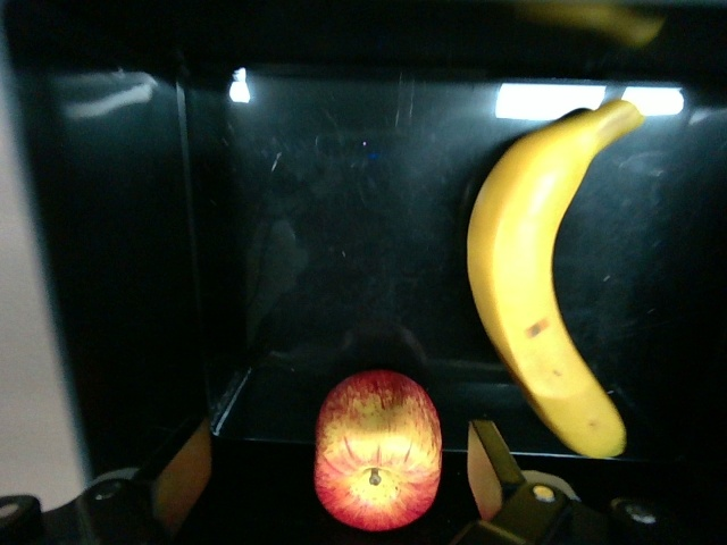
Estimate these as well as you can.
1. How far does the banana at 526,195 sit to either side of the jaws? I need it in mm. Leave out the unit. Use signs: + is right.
+79
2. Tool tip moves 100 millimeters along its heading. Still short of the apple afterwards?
no
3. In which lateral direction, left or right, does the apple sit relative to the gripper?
right
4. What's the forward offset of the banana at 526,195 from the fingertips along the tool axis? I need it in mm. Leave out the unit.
33
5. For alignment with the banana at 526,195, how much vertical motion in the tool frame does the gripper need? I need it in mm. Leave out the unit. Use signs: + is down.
-95
